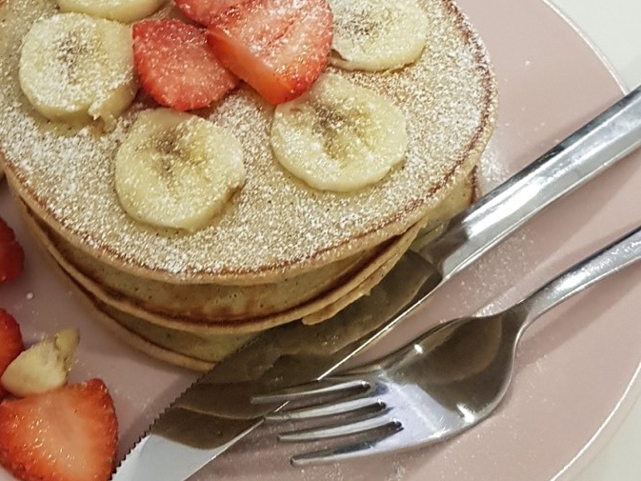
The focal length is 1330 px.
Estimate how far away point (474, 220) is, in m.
0.374
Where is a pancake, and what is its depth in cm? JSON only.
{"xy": [271, 207], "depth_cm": 33.5}
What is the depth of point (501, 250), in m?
0.377
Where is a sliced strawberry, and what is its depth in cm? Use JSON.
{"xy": [58, 441], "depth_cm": 33.6}
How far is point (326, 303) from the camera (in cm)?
35.0
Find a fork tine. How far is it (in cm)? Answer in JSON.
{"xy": [329, 410], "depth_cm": 33.9}
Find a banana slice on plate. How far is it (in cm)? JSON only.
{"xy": [338, 135], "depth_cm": 34.0}
